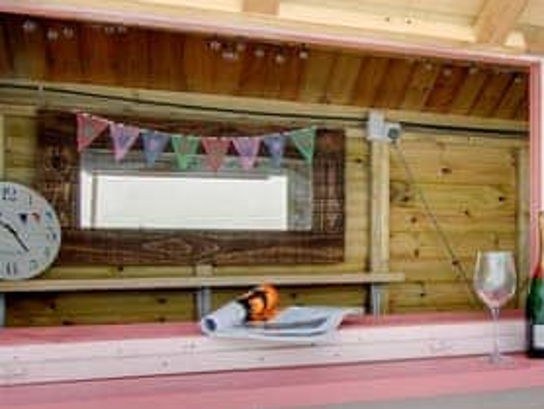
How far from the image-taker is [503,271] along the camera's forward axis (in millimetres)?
1360

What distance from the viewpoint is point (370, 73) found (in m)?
3.65

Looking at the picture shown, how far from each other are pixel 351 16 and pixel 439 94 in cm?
247

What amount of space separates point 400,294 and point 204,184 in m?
1.22

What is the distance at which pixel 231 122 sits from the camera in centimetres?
377

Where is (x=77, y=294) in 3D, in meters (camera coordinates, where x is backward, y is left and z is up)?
(-3.56, 0.94, -0.46)

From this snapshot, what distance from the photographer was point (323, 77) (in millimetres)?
3678

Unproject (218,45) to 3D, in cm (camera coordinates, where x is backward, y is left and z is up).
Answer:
(-349, 24, 76)

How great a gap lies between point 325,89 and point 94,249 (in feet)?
4.75

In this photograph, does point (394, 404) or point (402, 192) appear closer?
point (394, 404)

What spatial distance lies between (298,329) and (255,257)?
2321 mm

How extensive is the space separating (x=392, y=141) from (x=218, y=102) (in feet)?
3.14

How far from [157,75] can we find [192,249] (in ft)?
2.93

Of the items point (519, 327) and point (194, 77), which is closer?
point (519, 327)

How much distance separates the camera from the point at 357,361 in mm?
1419

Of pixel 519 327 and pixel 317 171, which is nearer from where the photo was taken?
pixel 519 327

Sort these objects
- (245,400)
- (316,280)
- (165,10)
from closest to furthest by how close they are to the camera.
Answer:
(245,400) → (165,10) → (316,280)

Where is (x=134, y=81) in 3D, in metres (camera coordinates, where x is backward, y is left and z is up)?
(-3.70, 0.66, 0.61)

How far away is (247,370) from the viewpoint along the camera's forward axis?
53.9 inches

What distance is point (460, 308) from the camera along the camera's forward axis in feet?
12.5

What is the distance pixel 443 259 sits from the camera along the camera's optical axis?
378cm

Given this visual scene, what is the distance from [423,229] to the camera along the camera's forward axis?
149 inches

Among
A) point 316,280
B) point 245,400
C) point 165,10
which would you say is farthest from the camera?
point 316,280
